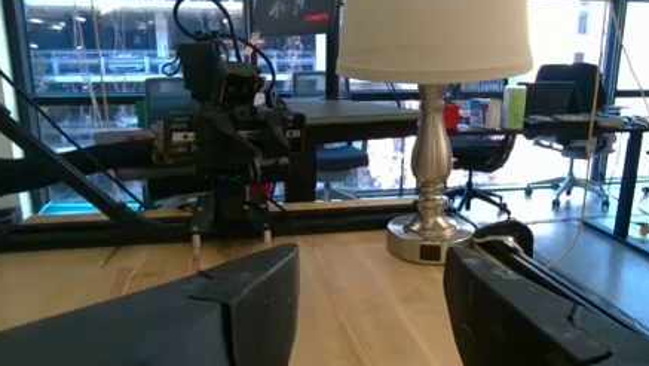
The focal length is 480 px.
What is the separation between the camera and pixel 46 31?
10.441 feet

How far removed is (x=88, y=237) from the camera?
711mm

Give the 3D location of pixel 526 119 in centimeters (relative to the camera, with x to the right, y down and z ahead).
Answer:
(114.7, -35.8, 271.5)

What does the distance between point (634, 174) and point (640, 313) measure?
3.560 feet

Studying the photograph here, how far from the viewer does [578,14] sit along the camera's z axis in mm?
3603

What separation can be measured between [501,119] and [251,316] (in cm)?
279.2

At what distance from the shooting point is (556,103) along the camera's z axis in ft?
9.232

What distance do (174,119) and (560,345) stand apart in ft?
1.836

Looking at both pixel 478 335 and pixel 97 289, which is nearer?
pixel 478 335

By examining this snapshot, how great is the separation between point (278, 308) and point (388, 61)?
1.662ft

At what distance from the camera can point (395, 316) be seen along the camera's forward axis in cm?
51.6

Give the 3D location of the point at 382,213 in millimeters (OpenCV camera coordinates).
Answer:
(100, 52, 831)

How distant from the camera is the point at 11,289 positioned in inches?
22.79

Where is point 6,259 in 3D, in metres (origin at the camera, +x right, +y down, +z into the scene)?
(-0.438, 0.106, 0.667)

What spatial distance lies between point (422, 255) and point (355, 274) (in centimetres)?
9.7

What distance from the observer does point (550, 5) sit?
11.648 feet

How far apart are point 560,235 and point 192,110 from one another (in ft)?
9.831

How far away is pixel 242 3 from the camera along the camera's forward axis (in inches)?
132.86

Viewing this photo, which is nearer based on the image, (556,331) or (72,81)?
(556,331)

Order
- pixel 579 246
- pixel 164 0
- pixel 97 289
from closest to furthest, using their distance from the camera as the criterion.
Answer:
pixel 97 289 → pixel 579 246 → pixel 164 0

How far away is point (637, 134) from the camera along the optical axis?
2760mm

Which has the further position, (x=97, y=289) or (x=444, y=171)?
(x=444, y=171)

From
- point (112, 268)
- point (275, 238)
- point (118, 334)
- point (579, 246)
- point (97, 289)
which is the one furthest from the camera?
point (579, 246)
